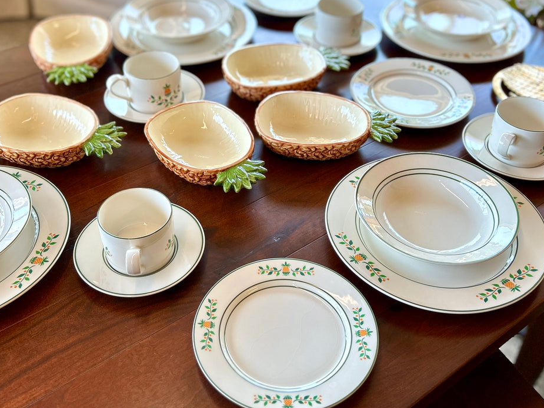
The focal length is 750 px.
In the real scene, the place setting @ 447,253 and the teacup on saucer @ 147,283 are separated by 34.5 cm, point to point.
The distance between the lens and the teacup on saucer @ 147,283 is 85.3 cm.
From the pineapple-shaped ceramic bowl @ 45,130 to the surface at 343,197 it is 43.3 cm.
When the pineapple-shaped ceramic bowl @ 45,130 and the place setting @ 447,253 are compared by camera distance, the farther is the pineapple-shaped ceramic bowl.
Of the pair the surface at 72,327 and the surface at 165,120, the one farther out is the surface at 165,120.
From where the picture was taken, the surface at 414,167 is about 96.4 cm away.
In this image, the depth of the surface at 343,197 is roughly 96.1 cm.
